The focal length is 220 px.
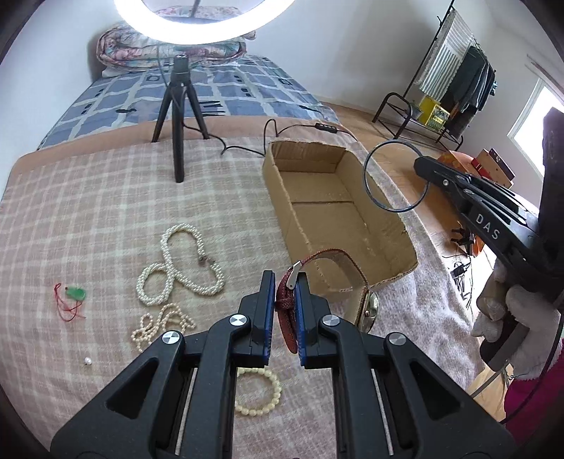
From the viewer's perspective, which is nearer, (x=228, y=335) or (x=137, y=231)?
(x=228, y=335)

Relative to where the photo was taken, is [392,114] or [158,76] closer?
[158,76]

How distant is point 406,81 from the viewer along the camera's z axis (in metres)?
1.622

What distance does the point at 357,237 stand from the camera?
1.114 ft

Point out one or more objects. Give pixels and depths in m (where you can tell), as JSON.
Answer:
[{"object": "wristwatch", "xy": [324, 254], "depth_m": 0.125}, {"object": "small beaded strand", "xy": [158, 325]}, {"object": "cream bead bracelet", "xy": [261, 392]}, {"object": "open cardboard box", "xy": [398, 226], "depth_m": 0.305}, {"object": "loose pearl", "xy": [87, 360]}]

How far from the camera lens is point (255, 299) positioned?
0.091 metres

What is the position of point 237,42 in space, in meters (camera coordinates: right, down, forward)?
(-0.211, -0.836, 0.737)

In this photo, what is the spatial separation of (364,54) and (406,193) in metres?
1.258

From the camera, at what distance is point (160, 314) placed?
196 mm

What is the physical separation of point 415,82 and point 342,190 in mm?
1743

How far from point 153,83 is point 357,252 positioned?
2.783ft

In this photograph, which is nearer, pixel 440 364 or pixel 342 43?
pixel 440 364

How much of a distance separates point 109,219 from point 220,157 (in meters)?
0.224

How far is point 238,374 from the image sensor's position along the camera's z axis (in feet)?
0.598

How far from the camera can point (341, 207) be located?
0.371 m

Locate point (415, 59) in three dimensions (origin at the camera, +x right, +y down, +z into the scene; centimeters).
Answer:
(132.0, -162.4, 139.1)

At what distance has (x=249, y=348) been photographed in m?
0.064

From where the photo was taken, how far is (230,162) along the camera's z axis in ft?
1.221
